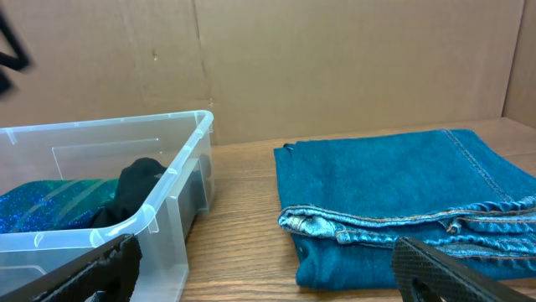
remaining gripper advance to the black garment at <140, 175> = 26.8 centimeters
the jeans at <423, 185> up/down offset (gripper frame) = down 10.7 centimeters
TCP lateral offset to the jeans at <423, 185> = right 19.3 centimeters
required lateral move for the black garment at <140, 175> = left
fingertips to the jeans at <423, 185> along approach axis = 21.4 centimeters
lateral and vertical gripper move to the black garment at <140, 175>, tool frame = left 18.3 centimeters and down 12.6 centimeters
